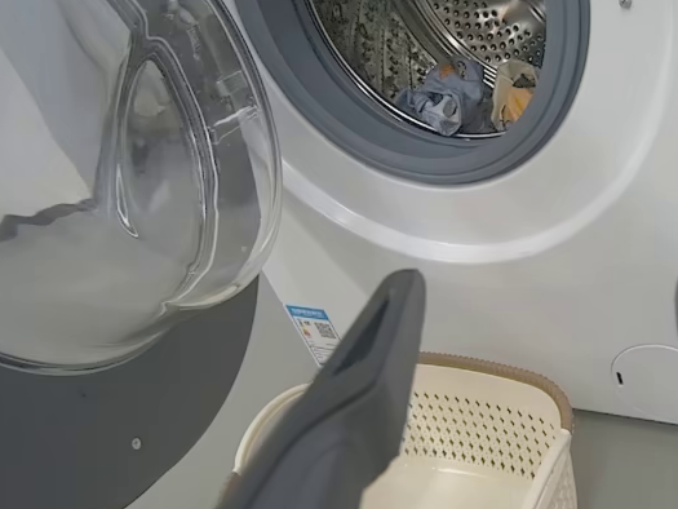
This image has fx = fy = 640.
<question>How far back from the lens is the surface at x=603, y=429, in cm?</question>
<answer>59.8 centimetres, roughly.</answer>
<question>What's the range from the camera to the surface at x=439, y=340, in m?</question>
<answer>Somewhere near 0.670 metres.</answer>
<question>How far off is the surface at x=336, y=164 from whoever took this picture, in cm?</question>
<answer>Looks like 62.1 centimetres.</answer>
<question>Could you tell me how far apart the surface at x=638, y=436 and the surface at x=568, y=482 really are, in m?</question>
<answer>Straight line: 0.150 metres.</answer>
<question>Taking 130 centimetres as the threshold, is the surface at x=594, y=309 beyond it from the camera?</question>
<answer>no</answer>
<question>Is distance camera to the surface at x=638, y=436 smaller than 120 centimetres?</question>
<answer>yes</answer>
